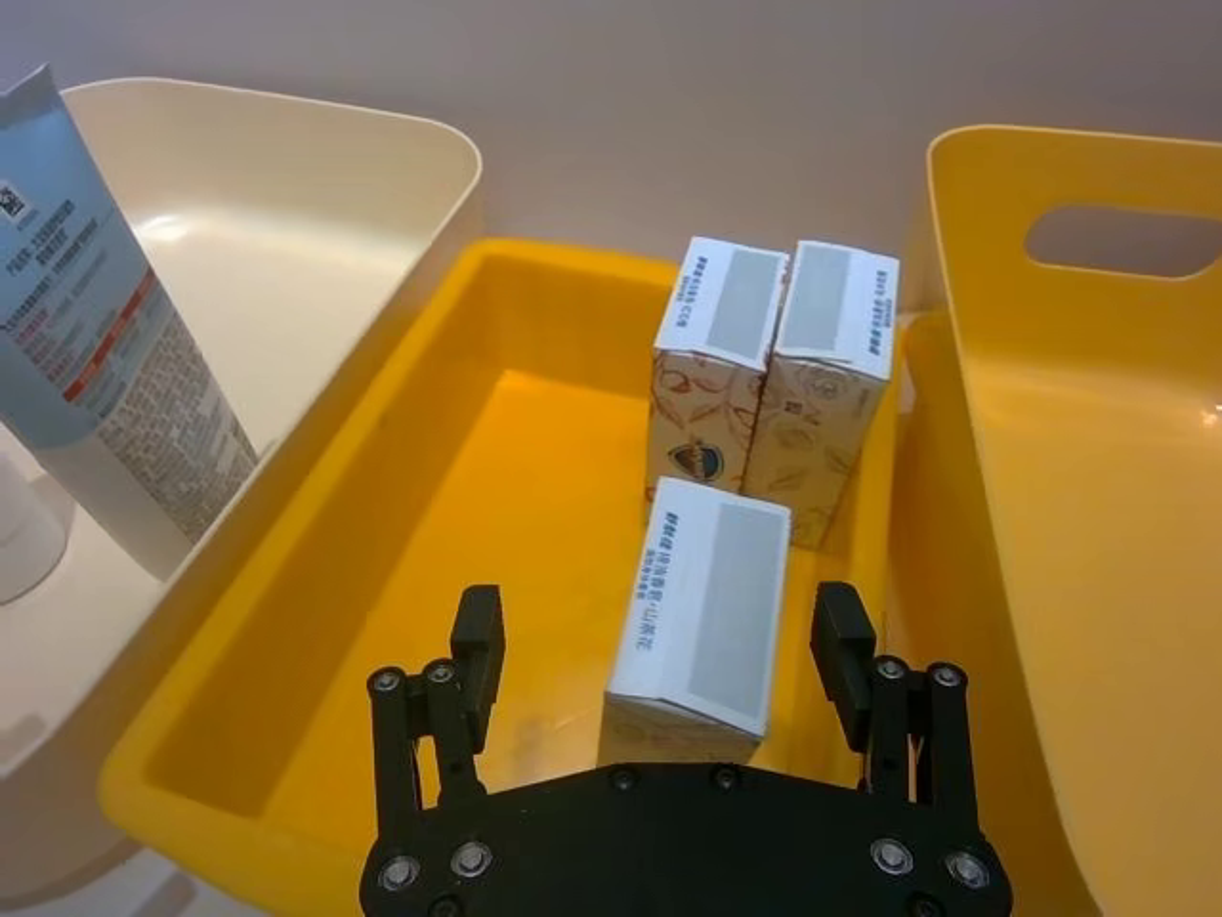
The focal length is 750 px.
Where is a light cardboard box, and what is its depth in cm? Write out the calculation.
Location: (705, 608)
Endpoints: (628, 618), (776, 637)
Size in pixels = √((776 - 628)² + (637 - 618)²) = 149 px
True size ≈ 3.4 cm
Distance from the camera = focal length × true size / size in pixels = 750 × 3.4 / 149 = 17.1 cm
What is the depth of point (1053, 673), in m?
0.28
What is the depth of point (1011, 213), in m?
0.31
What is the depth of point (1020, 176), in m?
0.30
